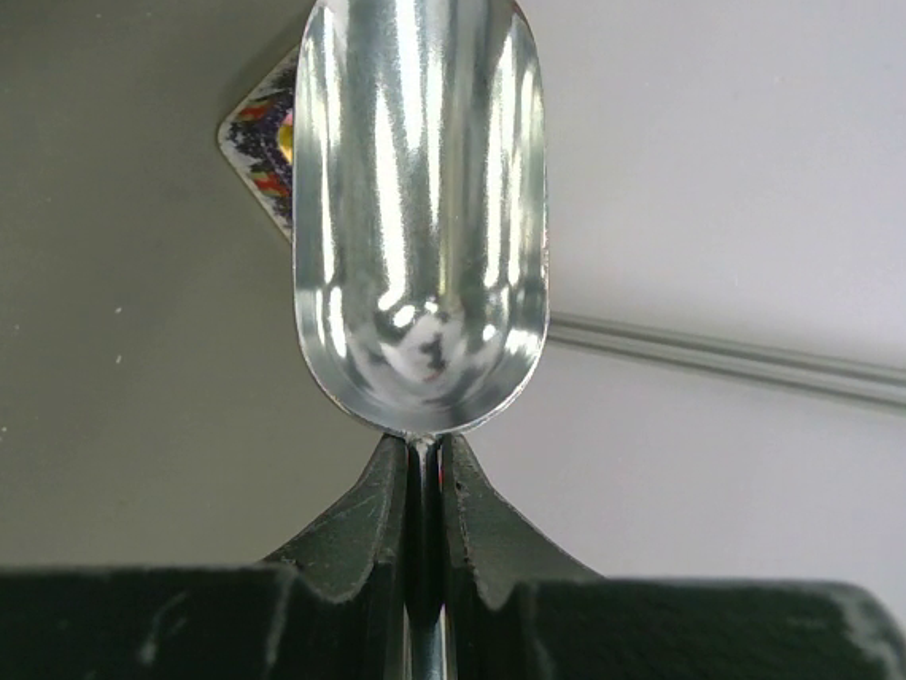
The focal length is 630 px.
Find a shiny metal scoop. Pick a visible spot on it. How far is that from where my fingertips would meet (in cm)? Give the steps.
Where the fingertips would meet: pixel (429, 445), depth: about 14.9 cm
Shiny metal scoop: pixel (420, 212), depth: about 11.7 cm
Ahead = object depth - fingertip depth = 11.7 - 14.9 = -3.2 cm
Right of the fingertips: about -0.1 cm
Down from the fingertips: about -4.8 cm
Straight-line distance = sqrt(ahead^2 + right^2 + down^2) = sqrt((-3.2)^2 + (-0.1)^2 + (-4.8)^2) = 5.8 cm
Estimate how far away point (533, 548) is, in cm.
8.3
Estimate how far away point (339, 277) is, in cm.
11.9
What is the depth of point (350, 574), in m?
0.071
